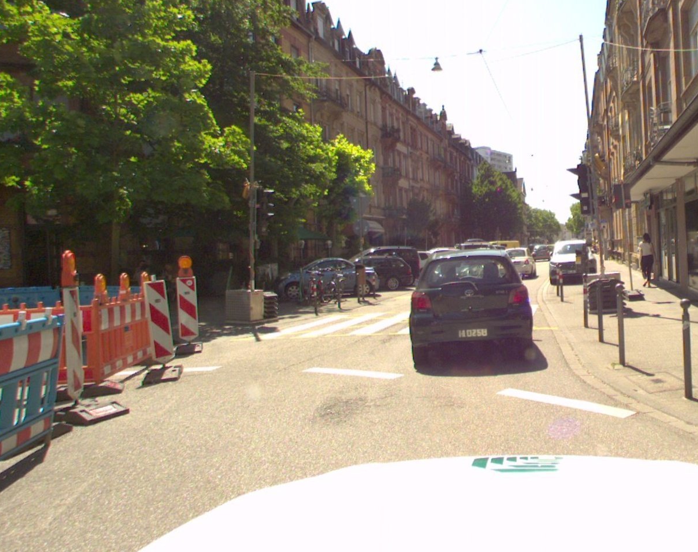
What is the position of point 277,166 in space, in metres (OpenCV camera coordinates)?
(-2.54, -4.20, 23.17)

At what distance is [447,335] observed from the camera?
22.9 ft

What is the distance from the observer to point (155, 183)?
14866 millimetres

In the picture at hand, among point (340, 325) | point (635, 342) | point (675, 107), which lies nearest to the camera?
point (675, 107)

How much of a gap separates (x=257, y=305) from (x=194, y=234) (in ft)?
18.0

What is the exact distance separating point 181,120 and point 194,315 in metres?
7.02

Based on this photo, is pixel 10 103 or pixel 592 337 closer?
pixel 592 337

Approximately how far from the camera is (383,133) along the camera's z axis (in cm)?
5303

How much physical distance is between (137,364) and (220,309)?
930cm

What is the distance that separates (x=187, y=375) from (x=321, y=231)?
2646 cm

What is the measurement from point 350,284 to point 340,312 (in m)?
3.36

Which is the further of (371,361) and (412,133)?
(412,133)

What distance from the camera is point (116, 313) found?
8886mm

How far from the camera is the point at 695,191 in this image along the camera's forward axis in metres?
9.77

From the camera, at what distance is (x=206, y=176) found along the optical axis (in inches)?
732

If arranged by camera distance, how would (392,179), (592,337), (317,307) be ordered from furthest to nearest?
1. (392,179)
2. (317,307)
3. (592,337)

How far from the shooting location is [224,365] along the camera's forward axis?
9.07 m

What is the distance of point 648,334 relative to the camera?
7718 millimetres

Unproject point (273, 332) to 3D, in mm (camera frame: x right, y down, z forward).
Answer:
(-1470, 1181, 13166)

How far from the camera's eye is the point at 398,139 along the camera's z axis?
6014cm

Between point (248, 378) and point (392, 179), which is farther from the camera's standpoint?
point (392, 179)

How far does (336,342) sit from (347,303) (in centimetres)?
910

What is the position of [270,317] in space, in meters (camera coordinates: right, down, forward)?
(-1.80, 1.01, 15.31)
